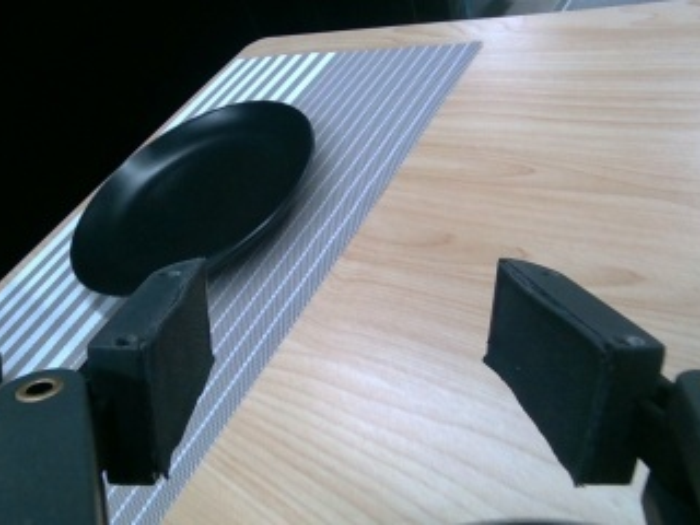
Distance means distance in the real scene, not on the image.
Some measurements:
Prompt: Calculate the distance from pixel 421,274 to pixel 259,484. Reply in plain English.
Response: A string stretched from pixel 421,274 to pixel 259,484 would measure 5.3 inches.

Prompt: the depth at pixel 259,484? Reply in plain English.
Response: From the lens, pixel 259,484 is about 8.6 inches away.

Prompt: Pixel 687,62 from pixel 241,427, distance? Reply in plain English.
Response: Going straight from pixel 687,62 to pixel 241,427 covers 13.4 inches.

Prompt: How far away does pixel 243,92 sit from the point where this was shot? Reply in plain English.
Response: The depth of pixel 243,92 is 19.4 inches.

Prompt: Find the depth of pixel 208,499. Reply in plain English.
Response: From the viewpoint of this photo, pixel 208,499 is 8.7 inches away.

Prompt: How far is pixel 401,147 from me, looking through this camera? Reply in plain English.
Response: Looking through the camera, pixel 401,147 is about 13.6 inches away.

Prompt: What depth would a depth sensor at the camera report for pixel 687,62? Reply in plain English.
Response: The picture puts pixel 687,62 at a depth of 12.1 inches.

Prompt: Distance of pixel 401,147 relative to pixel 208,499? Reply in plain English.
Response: The 3D distance between pixel 208,499 and pixel 401,147 comes to 10.0 inches.

